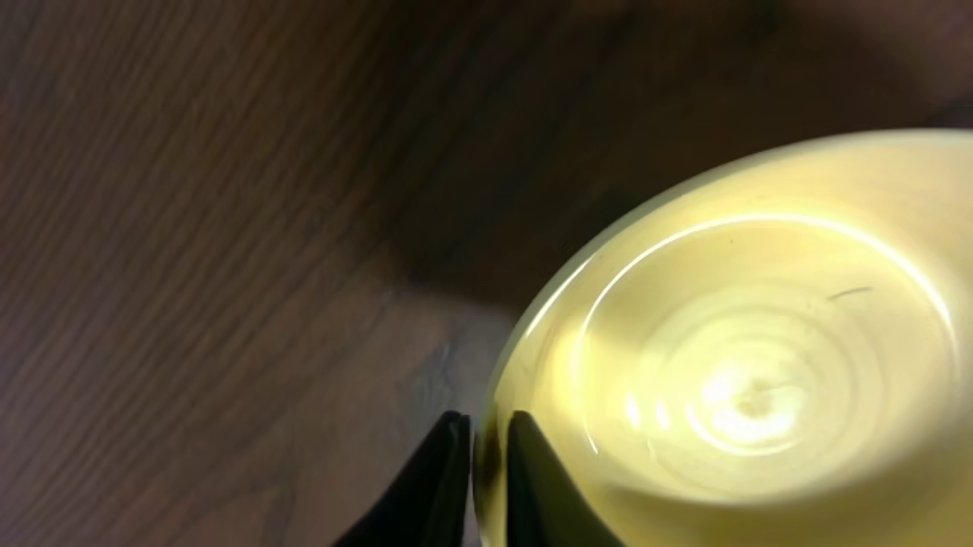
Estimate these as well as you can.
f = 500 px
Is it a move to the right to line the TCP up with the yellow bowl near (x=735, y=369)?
Yes

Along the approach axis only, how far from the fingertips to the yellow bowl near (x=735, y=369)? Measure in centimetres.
~2.3 centimetres

